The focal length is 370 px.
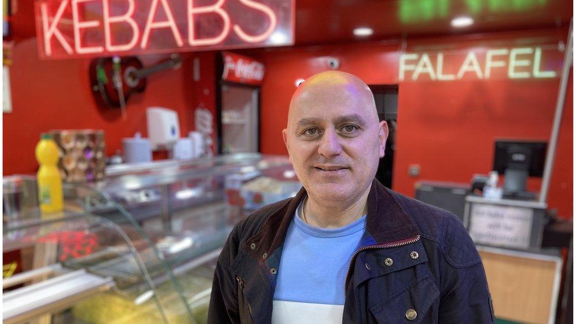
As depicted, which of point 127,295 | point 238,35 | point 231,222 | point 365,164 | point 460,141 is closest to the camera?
point 365,164

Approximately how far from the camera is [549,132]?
4.52 meters

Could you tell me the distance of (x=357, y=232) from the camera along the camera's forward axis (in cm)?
75

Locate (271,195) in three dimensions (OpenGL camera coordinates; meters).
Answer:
(-0.12, -0.26, -2.80)

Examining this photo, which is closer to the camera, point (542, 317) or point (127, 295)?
point (127, 295)

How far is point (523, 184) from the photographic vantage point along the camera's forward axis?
10.9 ft

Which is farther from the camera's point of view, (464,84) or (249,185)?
(464,84)

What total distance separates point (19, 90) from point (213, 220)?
251cm

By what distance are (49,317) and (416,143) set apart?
461 cm

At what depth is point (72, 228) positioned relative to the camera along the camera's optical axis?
6.47ft

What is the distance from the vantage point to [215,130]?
230 inches

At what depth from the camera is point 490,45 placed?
125 inches

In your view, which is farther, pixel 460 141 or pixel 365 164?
pixel 460 141

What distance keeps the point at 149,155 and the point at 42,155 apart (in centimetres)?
275

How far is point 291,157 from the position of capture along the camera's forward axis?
66cm

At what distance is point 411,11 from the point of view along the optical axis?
3285 mm

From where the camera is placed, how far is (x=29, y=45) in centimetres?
371

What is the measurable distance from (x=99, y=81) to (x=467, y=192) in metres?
4.20

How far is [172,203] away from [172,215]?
0.10 m

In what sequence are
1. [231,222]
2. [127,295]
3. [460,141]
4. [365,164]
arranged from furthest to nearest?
1. [460,141]
2. [231,222]
3. [127,295]
4. [365,164]

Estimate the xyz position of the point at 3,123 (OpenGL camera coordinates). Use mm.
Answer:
(-2663, 359, -3451)

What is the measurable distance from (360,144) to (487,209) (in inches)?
120

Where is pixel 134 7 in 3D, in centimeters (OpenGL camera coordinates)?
(-65, 65, -155)
